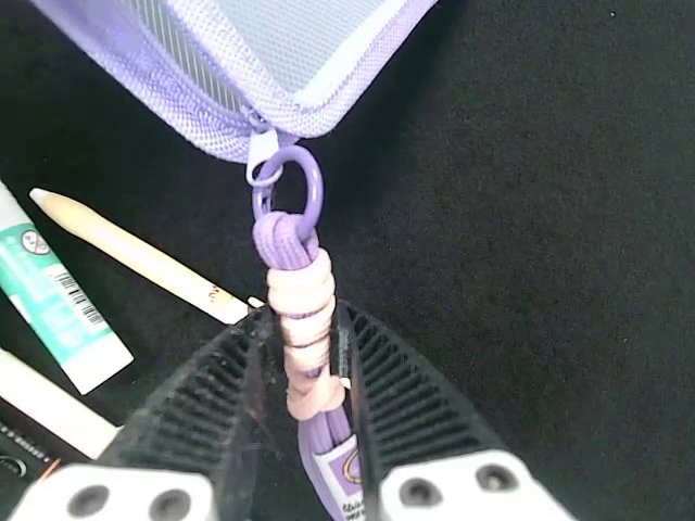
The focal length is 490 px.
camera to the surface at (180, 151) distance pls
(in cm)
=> Approximately 19.7 centimeters
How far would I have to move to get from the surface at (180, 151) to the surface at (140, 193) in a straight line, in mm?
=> Approximately 23 millimeters
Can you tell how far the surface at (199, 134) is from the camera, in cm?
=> Approximately 14.8 centimeters
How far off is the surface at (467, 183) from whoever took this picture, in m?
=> Approximately 0.232 meters
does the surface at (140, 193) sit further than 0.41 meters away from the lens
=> Nope
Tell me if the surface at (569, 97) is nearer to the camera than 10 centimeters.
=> Nope
